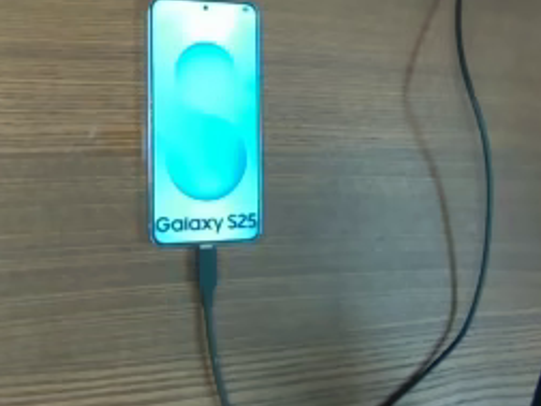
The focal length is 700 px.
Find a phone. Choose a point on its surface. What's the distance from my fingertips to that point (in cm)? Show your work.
Where the fingertips would meet: pixel (194, 387), depth ≈ 9.5 cm
Phone: pixel (202, 31), depth ≈ 41.9 cm
Forward = object depth − fingertip depth = 41.9 − 9.5 = 32.4 cm
Right of the fingertips ≈ 0.2 cm
Down from the fingertips ≈ -10.0 cm
Distance = √(forward² + right² + down²) = √(32.4² + 0.2² + (-10.0)²) = 33.9 cm
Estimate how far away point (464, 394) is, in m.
0.491
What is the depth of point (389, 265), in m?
0.471
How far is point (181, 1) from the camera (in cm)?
41.5
